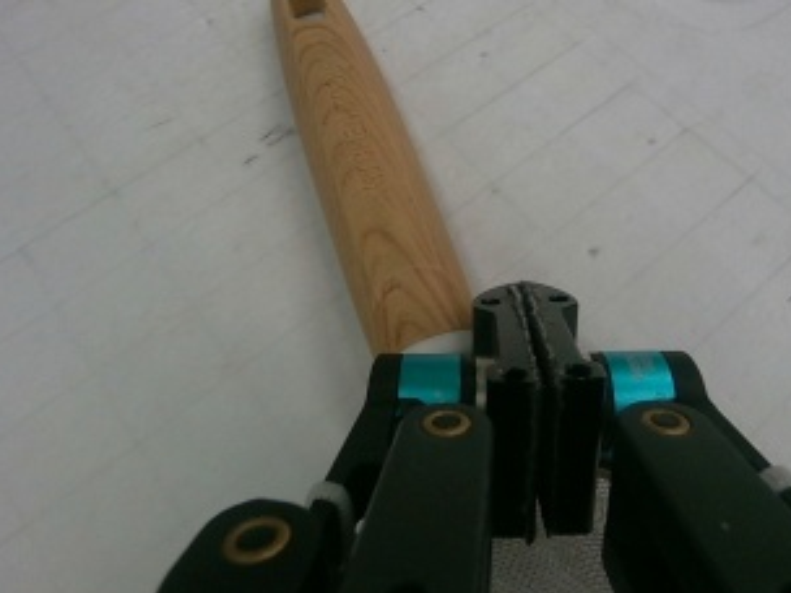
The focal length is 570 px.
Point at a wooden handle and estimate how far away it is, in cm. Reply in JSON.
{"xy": [402, 266], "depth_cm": 11.2}
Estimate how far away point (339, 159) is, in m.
0.122
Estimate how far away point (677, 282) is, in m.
0.124
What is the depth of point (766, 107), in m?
0.142
